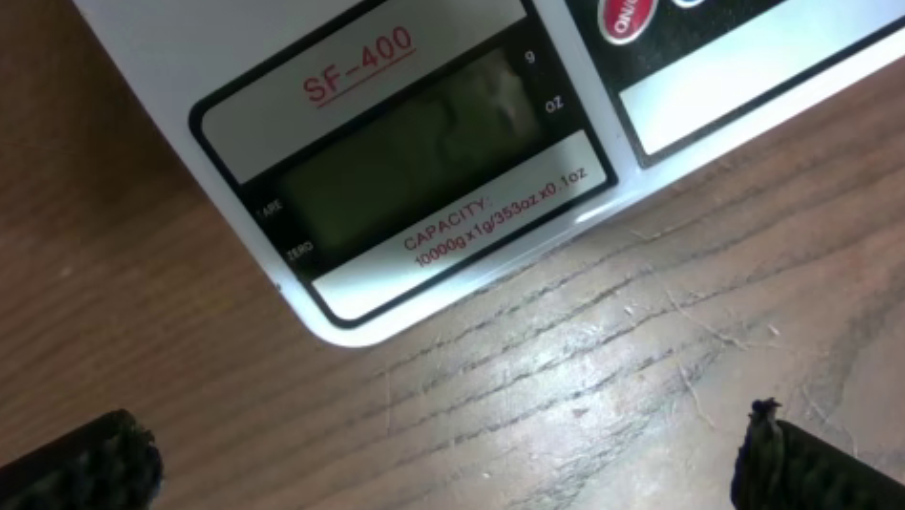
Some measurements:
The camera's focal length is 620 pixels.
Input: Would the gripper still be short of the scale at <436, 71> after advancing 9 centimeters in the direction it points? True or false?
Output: false
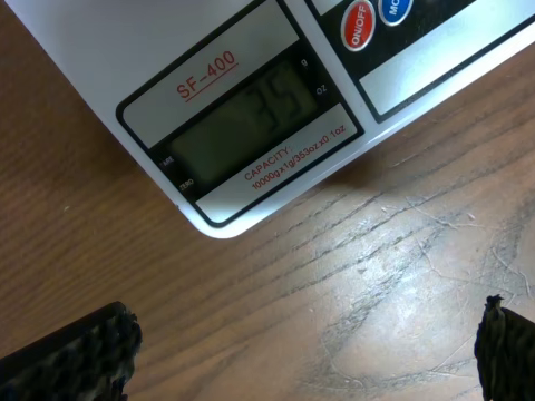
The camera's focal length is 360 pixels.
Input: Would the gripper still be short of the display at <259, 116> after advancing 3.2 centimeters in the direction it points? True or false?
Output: true
